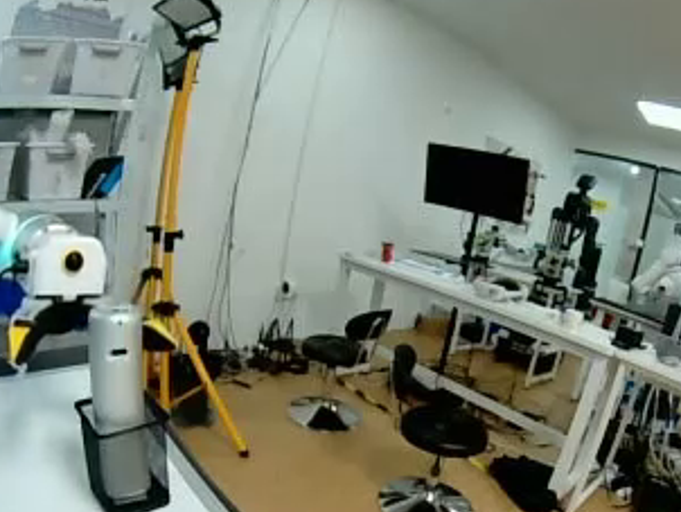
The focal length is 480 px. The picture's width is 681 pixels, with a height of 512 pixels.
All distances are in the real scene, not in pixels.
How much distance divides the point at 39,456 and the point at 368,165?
10.299 feet

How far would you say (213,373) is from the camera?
248.7cm

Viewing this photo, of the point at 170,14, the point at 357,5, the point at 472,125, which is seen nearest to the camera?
the point at 170,14

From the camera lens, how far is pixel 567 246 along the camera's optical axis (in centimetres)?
339.6

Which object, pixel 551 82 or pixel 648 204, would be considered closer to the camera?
pixel 551 82

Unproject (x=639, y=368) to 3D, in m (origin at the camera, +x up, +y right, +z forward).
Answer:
(-0.355, 1.052, 1.408)

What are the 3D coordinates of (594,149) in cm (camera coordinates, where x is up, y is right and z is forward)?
(146.6, 301.0, 520.1)

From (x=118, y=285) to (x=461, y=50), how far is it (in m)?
3.209

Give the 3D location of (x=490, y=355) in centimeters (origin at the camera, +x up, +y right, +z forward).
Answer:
(-79.2, 122.6, 369.3)

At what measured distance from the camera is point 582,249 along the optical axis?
12.184 feet

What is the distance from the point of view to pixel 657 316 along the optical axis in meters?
2.704

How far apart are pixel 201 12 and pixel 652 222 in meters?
5.149

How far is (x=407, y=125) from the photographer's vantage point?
355.7 cm

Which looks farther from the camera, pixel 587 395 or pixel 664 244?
pixel 664 244

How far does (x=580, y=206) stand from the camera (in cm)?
355.7

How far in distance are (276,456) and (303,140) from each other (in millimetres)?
1947

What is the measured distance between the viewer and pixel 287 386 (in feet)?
8.471

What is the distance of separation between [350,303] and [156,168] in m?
1.750

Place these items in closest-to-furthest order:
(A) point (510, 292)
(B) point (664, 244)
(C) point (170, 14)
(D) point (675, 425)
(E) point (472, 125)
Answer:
1. (C) point (170, 14)
2. (A) point (510, 292)
3. (D) point (675, 425)
4. (E) point (472, 125)
5. (B) point (664, 244)

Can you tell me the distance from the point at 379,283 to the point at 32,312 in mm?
2512

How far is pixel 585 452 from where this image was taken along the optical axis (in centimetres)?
167.7

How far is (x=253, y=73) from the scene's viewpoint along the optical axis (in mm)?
2674

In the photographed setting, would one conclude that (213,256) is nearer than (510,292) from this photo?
No
